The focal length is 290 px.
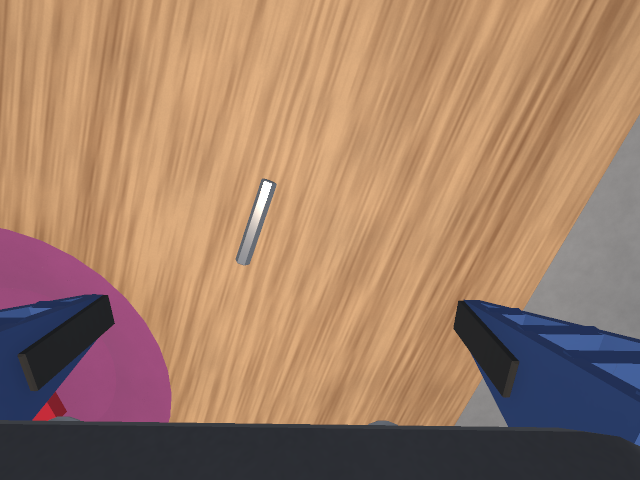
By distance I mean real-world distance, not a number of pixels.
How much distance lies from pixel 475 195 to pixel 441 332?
94 millimetres

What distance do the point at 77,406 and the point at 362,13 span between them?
314 mm

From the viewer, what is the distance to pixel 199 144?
16.8 centimetres

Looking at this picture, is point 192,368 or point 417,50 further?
point 192,368

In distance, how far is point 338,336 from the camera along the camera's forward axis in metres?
0.201

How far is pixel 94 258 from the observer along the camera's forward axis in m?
0.186

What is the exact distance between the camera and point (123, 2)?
149 millimetres

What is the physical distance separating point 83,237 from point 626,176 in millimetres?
1141

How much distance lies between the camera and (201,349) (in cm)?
20.3

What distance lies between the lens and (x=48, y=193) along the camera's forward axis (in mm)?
175

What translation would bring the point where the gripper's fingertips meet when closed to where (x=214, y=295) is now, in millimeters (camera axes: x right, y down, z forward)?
(-59, 15, 107)

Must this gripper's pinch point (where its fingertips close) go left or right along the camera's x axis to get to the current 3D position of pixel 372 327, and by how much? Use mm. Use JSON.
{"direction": "right", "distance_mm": 46}

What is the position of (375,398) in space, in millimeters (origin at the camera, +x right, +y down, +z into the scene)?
(41, 116, 214)

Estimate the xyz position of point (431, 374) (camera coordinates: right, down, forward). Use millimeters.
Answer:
(79, 96, 209)

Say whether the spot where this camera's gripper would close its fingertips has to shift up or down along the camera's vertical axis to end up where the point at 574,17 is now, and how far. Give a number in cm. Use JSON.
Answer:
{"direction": "up", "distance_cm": 13.6}

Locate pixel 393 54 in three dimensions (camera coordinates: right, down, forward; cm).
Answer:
(3.9, -9.9, 15.6)

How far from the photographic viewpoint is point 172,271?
18.8 centimetres

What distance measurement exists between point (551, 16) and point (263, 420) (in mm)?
306

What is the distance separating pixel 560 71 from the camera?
15.8cm

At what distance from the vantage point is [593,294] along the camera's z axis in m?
0.866

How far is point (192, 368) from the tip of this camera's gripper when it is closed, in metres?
0.161

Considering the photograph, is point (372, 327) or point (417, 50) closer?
point (417, 50)

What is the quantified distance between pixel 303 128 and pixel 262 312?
11.9 centimetres

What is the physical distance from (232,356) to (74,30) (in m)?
0.209
